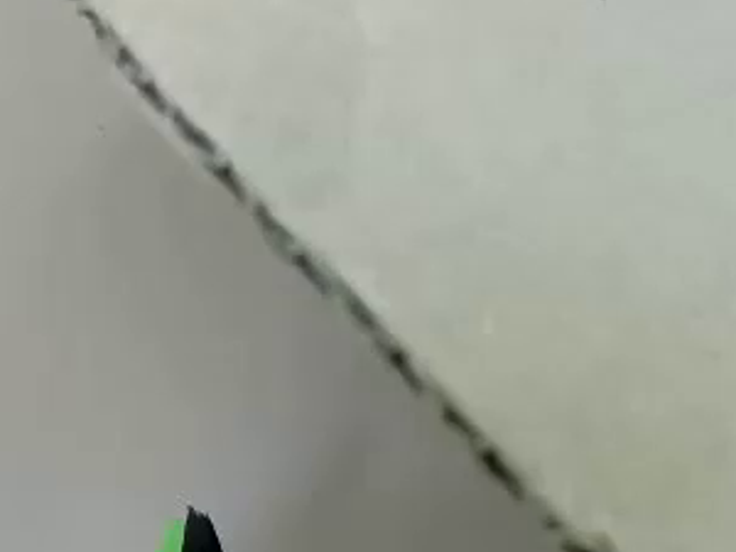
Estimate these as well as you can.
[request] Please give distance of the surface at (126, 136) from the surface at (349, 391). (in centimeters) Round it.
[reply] About 11 centimeters.
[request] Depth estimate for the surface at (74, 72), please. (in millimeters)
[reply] About 284 millimeters.
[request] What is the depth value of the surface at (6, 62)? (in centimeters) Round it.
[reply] About 29 centimeters.
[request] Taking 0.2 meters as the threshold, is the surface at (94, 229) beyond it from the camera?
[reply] Yes.
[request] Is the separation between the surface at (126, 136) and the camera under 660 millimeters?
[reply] Yes.
